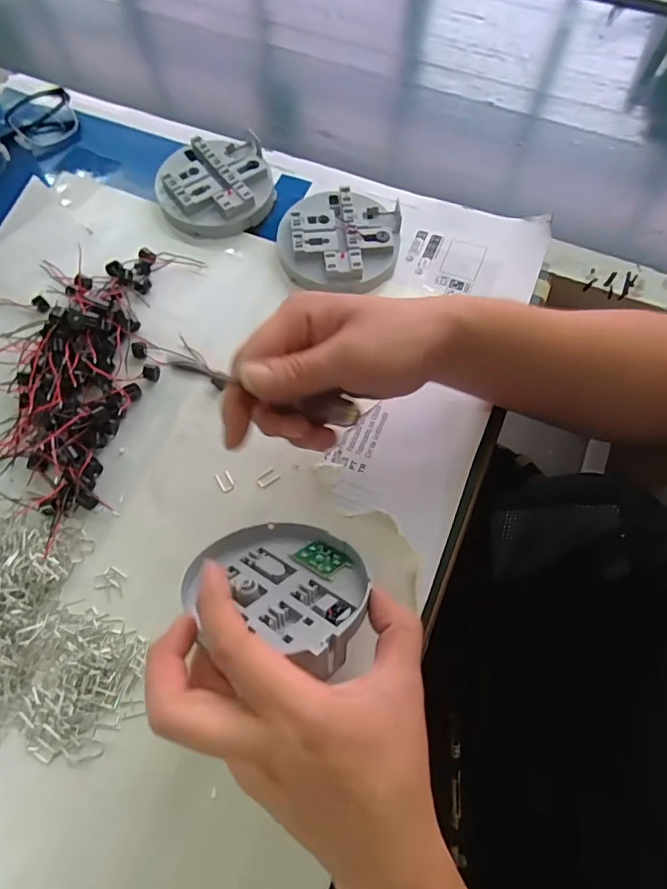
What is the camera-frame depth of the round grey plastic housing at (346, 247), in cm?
41.2
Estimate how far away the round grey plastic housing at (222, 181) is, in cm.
43.2
